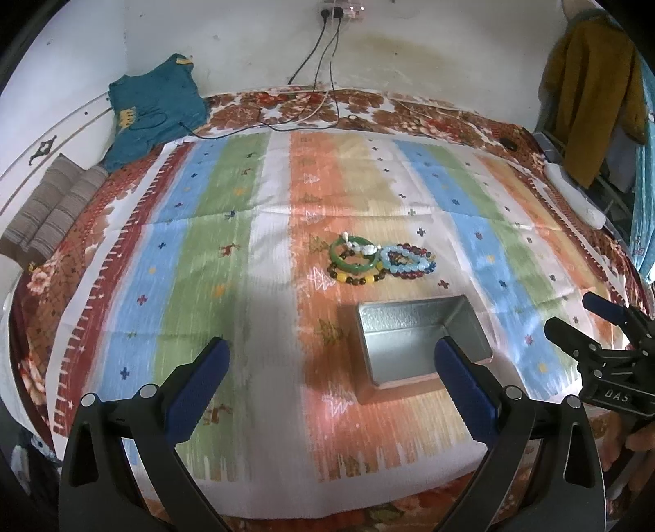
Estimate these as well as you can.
Q1. Depth of the spot at pixel (187, 354) from the viewer (cm)? Reply in plain English.
A1. That's 25.6 centimeters.

Q2. Checking: how far is the spot at pixel (457, 260) from my camera right now (cm)? Reply in plain English.
A2. The spot at pixel (457, 260) sits about 40.3 centimeters away.

Q3. Which of the spot at pixel (335, 254) and the spot at pixel (187, 168) is the camera farther from? Reply in plain English.
A3. The spot at pixel (187, 168) is further away.

Q4. The spot at pixel (479, 389) from the spot at pixel (187, 168), distance (cm)? Reply in plain English.
A4. It's about 67.6 centimeters.

Q5. Estimate how far the spot at pixel (335, 254) lies from the spot at pixel (457, 260) in the physical scene. Report lengths in cm. Reply in plain English.
A5. Somewhere around 21.5 centimeters.

Q6. I'd like the distance from the camera to the spot at pixel (411, 474). Report lengths in cm. Reply in plain English.
A6. Roughly 18.4 centimeters from the viewpoint.

Q7. Verify: the spot at pixel (377, 276) has smaller depth from the camera than the spot at pixel (479, 389). True or false?
A7. False.

